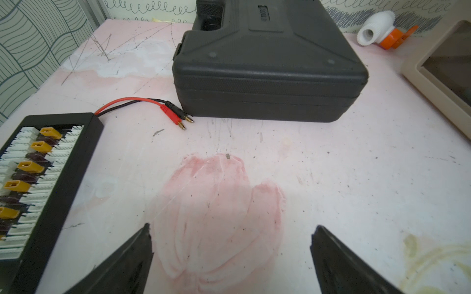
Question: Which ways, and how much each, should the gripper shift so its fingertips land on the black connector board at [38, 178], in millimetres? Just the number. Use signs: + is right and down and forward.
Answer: -158, -3, +45

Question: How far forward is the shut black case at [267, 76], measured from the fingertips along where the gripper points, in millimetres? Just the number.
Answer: 96

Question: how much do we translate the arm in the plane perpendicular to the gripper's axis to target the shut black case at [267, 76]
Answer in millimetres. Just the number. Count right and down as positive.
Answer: +32, -71

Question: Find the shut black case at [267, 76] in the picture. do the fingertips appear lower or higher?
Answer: lower

